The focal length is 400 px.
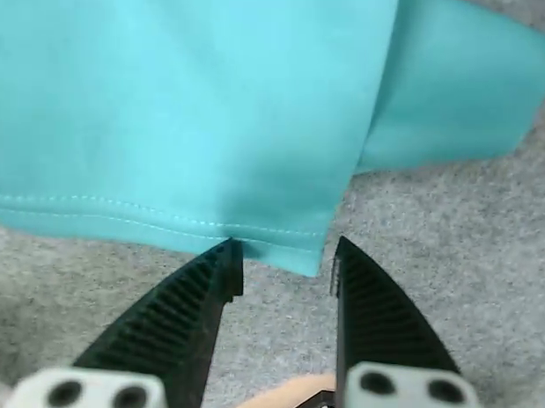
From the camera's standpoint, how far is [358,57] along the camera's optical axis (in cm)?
12.2

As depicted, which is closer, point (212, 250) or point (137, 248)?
point (212, 250)

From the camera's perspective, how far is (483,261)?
0.165 m

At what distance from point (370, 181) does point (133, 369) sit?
0.101 metres

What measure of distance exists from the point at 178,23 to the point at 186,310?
0.085 meters

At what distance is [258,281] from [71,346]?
0.103 meters

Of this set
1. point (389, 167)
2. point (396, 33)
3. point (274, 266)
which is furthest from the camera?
point (274, 266)

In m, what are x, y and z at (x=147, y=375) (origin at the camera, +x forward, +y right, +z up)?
(0.079, -0.025, -0.034)

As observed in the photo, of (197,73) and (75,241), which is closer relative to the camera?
(197,73)

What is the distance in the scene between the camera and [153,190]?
0.496 ft

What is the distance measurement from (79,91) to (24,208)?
0.057 m

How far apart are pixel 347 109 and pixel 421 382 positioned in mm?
84

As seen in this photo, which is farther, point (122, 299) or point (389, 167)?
point (122, 299)

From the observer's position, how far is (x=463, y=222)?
155 mm

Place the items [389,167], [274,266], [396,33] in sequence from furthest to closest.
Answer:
1. [274,266]
2. [389,167]
3. [396,33]

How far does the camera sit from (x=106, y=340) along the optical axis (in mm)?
87

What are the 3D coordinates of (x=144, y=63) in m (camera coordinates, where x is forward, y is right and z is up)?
(0.128, -0.041, 0.045)

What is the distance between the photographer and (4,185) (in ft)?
0.499

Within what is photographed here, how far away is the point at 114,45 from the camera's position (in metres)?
0.125

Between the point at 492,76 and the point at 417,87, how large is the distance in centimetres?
2.2

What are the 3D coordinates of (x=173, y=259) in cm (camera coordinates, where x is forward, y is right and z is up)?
(16.9, -4.2, -2.4)

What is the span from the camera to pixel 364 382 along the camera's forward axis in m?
0.076

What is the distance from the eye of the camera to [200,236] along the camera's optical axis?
159mm
